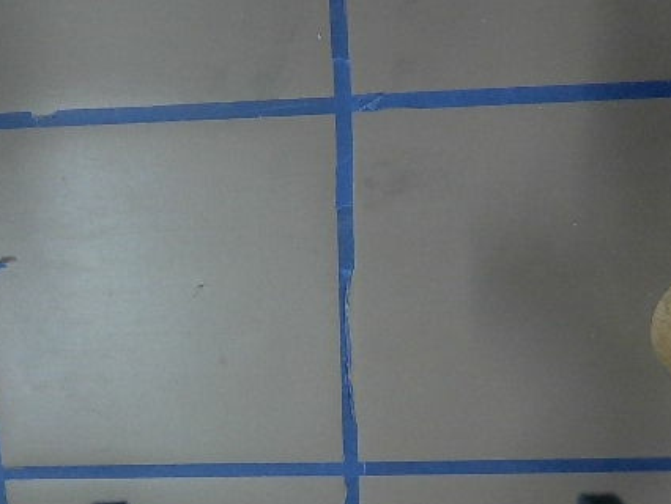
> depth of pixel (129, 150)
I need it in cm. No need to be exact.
44 cm.
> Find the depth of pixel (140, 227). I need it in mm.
455 mm.
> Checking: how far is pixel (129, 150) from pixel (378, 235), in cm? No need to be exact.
16 cm.
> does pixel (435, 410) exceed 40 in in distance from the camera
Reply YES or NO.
NO.
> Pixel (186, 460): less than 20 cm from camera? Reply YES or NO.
NO.
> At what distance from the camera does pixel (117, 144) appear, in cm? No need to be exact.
44 cm.
